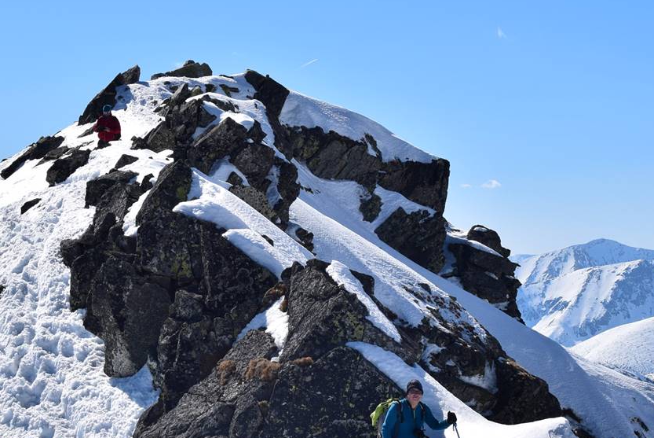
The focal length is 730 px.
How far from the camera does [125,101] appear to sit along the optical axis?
5409 cm

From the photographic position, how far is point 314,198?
5228 centimetres

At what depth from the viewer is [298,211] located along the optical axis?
135 ft

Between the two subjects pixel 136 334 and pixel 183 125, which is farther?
pixel 183 125

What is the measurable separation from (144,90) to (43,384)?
38.6 meters

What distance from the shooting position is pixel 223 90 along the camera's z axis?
185 ft

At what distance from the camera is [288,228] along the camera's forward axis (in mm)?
36849

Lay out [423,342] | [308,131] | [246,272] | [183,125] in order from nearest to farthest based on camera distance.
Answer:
[246,272]
[423,342]
[183,125]
[308,131]

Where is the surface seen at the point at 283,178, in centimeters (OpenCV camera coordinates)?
(-233, -216, 3897)

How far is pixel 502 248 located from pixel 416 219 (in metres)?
12.9

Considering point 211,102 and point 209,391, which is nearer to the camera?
point 209,391

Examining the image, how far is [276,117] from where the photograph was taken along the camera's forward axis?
58.1m

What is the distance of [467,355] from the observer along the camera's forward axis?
28792 millimetres

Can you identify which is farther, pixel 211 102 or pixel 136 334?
pixel 211 102

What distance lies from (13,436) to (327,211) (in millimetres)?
34384

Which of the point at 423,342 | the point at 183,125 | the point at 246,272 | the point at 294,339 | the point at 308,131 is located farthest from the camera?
the point at 308,131

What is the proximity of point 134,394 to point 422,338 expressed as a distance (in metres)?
12.4

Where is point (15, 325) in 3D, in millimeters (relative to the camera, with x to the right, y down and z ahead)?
(-10253, 3491, 22941)

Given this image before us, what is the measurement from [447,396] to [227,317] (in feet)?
21.2

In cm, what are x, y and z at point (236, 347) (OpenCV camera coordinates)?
(-230, 327, 1817)

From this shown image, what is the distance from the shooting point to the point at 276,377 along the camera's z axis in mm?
16410

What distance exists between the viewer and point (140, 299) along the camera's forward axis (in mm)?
21603

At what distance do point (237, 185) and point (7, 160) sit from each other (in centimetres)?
3046
